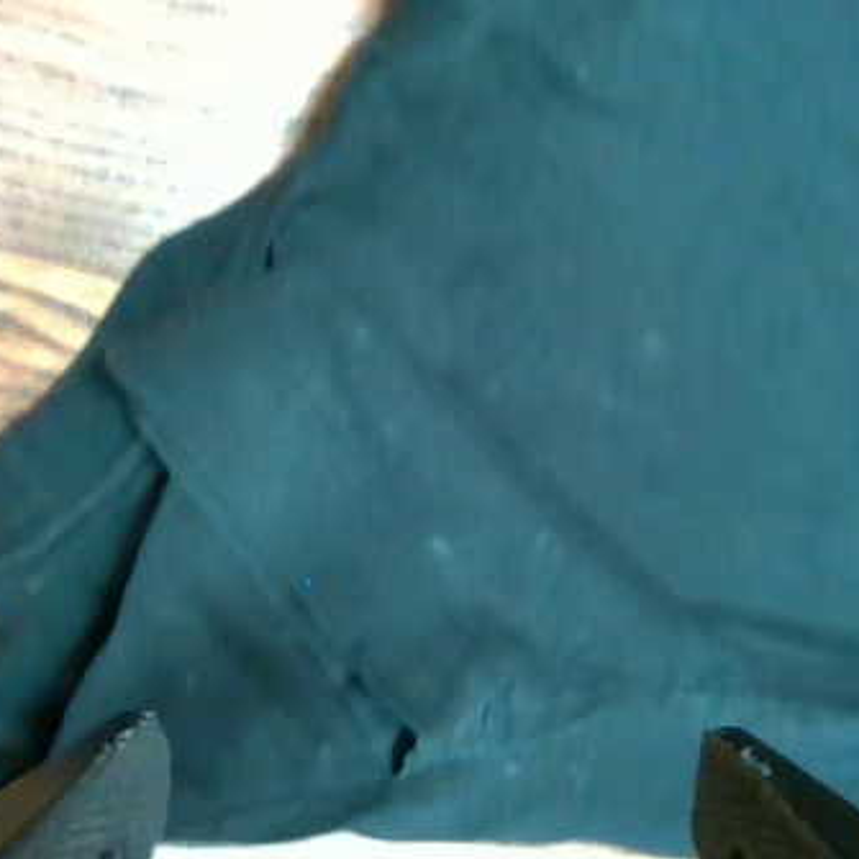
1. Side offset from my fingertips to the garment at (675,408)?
6.6 cm to the right
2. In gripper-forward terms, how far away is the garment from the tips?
14.1 cm
